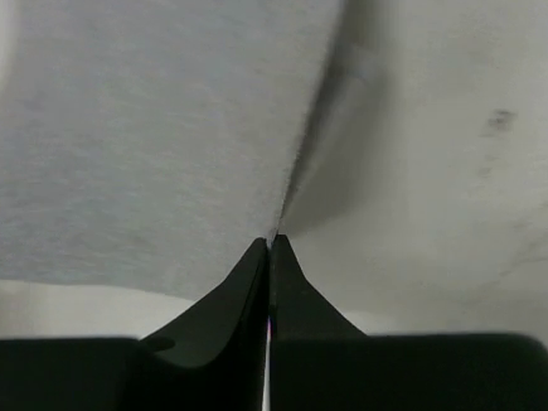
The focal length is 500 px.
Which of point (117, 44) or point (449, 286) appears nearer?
point (449, 286)

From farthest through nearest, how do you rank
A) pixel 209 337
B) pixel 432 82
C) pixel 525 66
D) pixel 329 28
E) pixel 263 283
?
1. pixel 329 28
2. pixel 432 82
3. pixel 525 66
4. pixel 263 283
5. pixel 209 337

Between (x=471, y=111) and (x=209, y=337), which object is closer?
(x=209, y=337)

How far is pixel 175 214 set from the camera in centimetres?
27.6

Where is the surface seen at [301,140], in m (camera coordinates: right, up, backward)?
(0.012, 0.028, -0.214)

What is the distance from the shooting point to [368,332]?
0.205 metres

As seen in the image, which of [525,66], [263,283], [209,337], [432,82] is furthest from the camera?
[432,82]

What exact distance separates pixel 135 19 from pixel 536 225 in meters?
0.234

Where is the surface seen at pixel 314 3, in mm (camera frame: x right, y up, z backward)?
(17, 84, -201)

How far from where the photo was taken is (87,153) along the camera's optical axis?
329mm

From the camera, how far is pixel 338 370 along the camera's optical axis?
3.3cm

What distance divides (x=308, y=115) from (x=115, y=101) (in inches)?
5.73

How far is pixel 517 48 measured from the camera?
152mm

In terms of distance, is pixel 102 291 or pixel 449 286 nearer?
pixel 449 286

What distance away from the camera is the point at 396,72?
0.595ft

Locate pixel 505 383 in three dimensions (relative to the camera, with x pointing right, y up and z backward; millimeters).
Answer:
(15, -11, -32)

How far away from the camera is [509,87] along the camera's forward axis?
0.155 meters

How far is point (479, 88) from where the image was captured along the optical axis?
16.2 centimetres

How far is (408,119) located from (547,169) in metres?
0.051

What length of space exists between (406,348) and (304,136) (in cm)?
18.4

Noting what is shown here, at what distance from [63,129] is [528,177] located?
11.92 inches

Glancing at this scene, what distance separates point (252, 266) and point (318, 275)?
104 mm

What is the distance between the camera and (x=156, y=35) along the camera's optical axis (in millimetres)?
268
